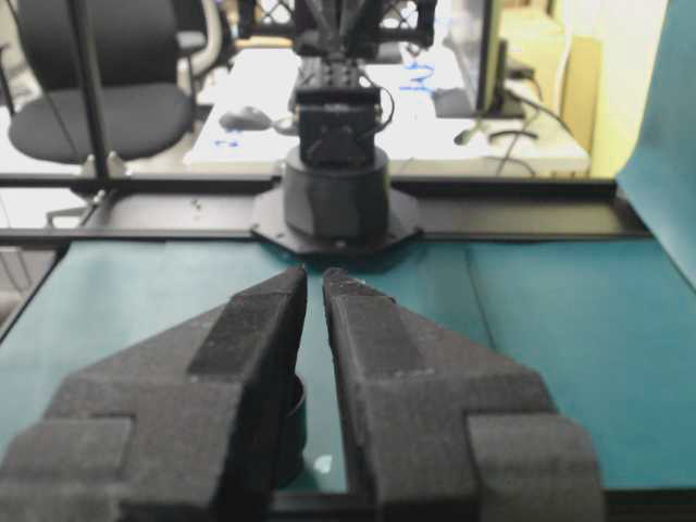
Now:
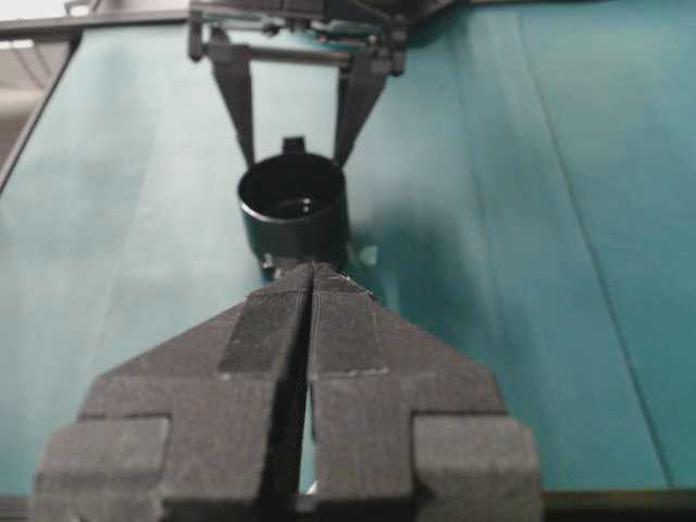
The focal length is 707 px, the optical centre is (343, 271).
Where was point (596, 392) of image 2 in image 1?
out of view
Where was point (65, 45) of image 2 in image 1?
[52, 253]
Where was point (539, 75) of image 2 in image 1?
[484, 301]
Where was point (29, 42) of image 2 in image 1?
[17, 249]
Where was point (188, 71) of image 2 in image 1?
[166, 281]
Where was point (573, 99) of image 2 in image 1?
[514, 323]
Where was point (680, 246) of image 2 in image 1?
[614, 459]
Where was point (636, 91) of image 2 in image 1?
[569, 319]
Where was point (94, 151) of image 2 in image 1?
[68, 349]
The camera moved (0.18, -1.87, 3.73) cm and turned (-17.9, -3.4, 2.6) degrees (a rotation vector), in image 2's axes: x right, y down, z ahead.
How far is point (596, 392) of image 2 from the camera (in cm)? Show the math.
Same point in image 1: out of view, so can't triangulate
Depth by eye ≈ 40.5 cm
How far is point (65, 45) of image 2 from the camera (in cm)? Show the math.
Same point in image 1: (52, 253)
Lens distortion: small
With the camera's turn undone = (52, 253) rotated by (17.9, 3.4, -2.6) degrees = (80, 39)
Parallax in x = 80 - 65 = 15 px
Pixels from centre = 80 - 343 = -263 px
Depth = (focal length × move right - pixels from centre × move ahead) / parallax = (707 × 0.18 - (-263) × 3.73) / 15 = (127.26 - (-980.99)) / 15 = 1108.25 / 15 = 73.9 cm
